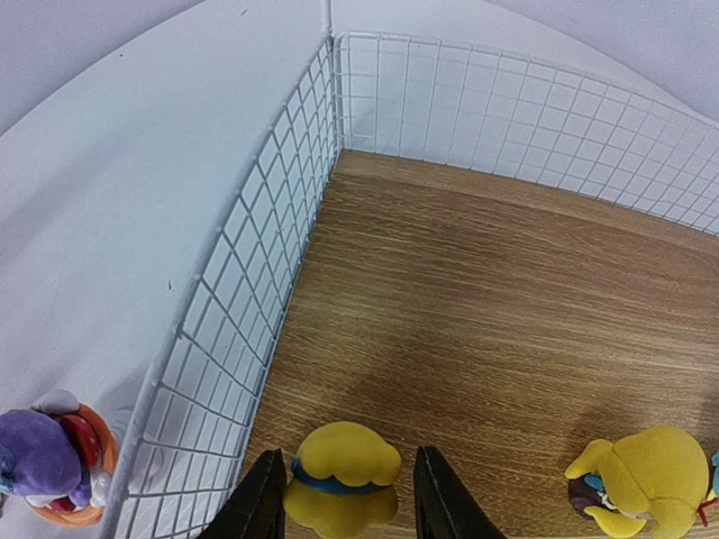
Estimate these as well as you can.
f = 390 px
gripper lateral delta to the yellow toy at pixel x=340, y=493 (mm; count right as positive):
-2
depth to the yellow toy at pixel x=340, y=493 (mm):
80
